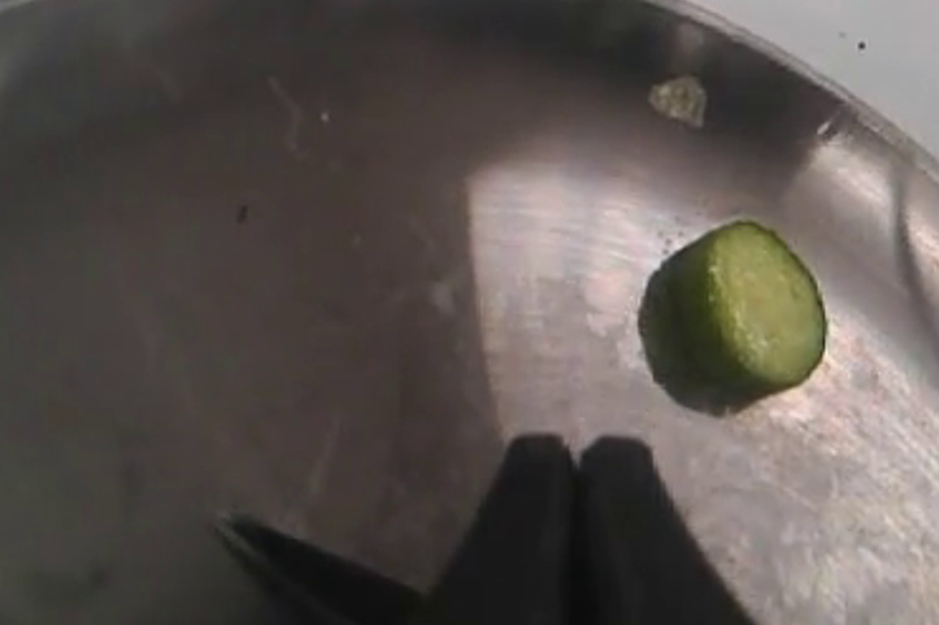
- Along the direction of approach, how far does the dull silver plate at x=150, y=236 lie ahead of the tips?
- 2.1 centimeters
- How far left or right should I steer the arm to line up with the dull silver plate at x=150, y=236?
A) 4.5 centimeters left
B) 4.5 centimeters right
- A
